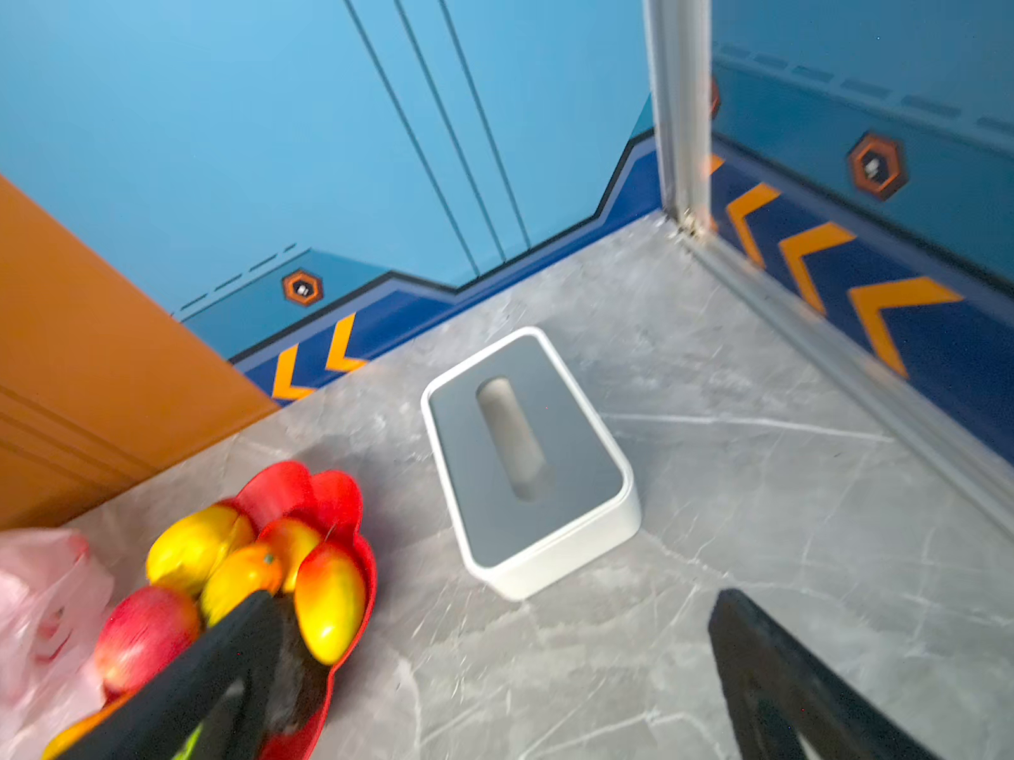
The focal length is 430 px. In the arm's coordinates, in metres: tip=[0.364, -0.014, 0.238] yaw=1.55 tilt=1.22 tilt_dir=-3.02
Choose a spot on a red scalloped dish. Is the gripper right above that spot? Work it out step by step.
Red scalloped dish: at (284, 492)
Spot straight below the gripper: (636, 710)
Offset right in the picture ≈ -0.293 m
Offset up in the picture ≈ 0.168 m
Picture right, in the arm's axes = (cos(yaw), sin(yaw)) = (cos(1.55), sin(1.55)) = (0.021, 1.000)
Picture up, in the arm's axes = (-sin(yaw), cos(yaw)) = (-1.000, 0.021)
Move = offset right · picture right + offset up · picture up = -0.293 · (0.021, 1.000) + 0.168 · (-1.000, 0.021) = (-0.174, -0.289) m
New position = tip + move = (0.364, -0.014) + (-0.174, -0.289) = (0.190, -0.303) m
Distance to move = √((-0.174)² + (-0.289)²) = 0.337 m
Lined up (within 0.02 m)? 0.337 ≥ 0.02, so no
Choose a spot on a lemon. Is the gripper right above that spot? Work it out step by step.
Lemon: at (205, 536)
Spot straight below the gripper: (636, 710)
Offset right in the picture ≈ -0.322 m
Offset up in the picture ≈ 0.117 m
Picture right, in the arm's axes = (cos(yaw), sin(yaw)) = (cos(1.55), sin(1.55)) = (0.021, 1.000)
Picture up, in the arm's axes = (-sin(yaw), cos(yaw)) = (-1.000, 0.021)
Move = offset right · picture right + offset up · picture up = -0.322 · (0.021, 1.000) + 0.117 · (-1.000, 0.021) = (-0.124, -0.320) m
New position = tip + move = (0.364, -0.014) + (-0.124, -0.320) = (0.240, -0.334) m
Distance to move = √((-0.124)² + (-0.320)²) = 0.343 m
Lined up (within 0.02 m)? 0.343 ≥ 0.02, so no
